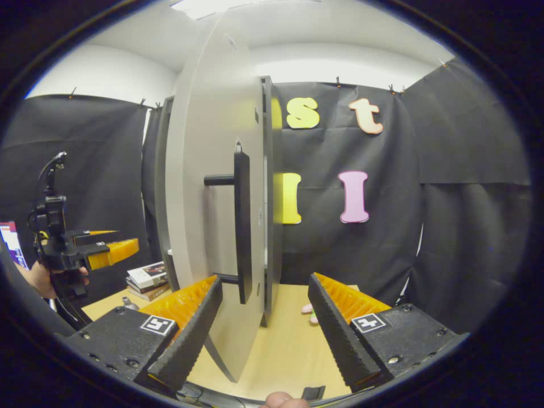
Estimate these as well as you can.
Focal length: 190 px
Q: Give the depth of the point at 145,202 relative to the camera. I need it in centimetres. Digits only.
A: 96.2
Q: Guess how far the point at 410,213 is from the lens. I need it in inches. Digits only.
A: 29.1
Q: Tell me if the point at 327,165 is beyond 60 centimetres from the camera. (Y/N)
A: Y.
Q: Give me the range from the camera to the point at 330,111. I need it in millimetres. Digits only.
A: 827
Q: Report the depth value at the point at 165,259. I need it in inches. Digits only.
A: 18.3
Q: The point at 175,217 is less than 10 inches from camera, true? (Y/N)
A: Y.
